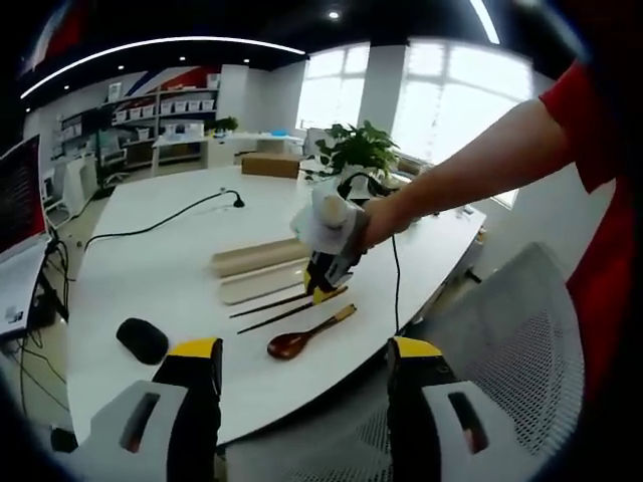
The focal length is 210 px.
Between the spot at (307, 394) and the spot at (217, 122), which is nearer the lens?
the spot at (307, 394)
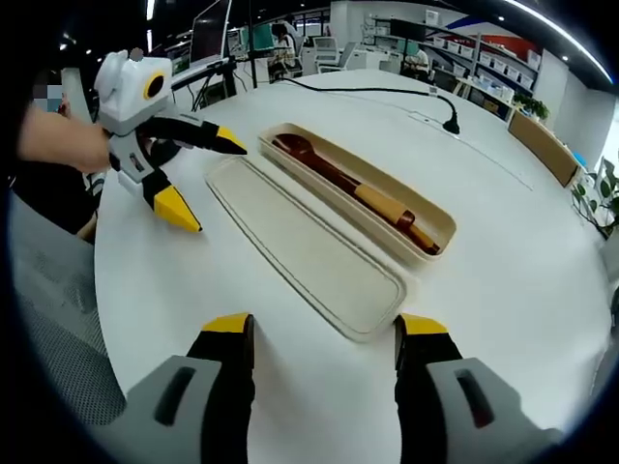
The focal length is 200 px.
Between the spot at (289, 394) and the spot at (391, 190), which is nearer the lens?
the spot at (289, 394)
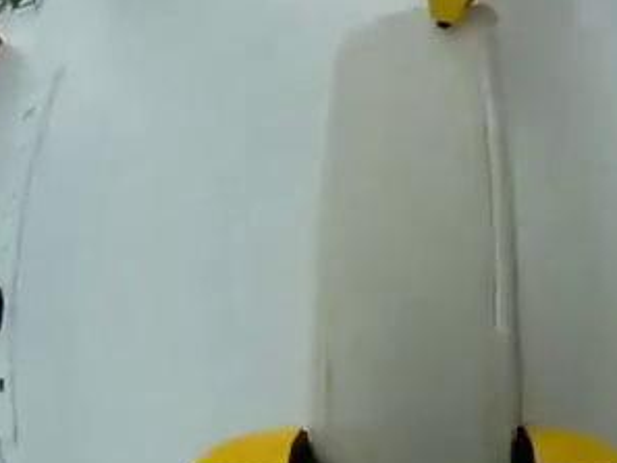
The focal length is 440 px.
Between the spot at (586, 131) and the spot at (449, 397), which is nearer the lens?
the spot at (449, 397)
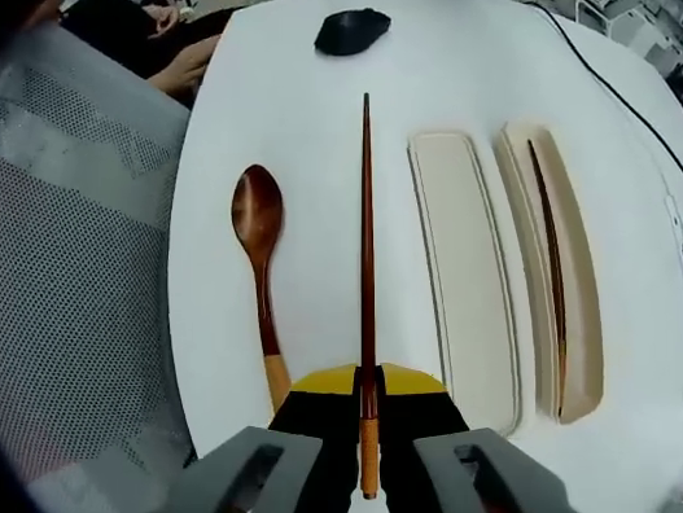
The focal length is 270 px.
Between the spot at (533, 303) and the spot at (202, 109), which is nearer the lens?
the spot at (533, 303)
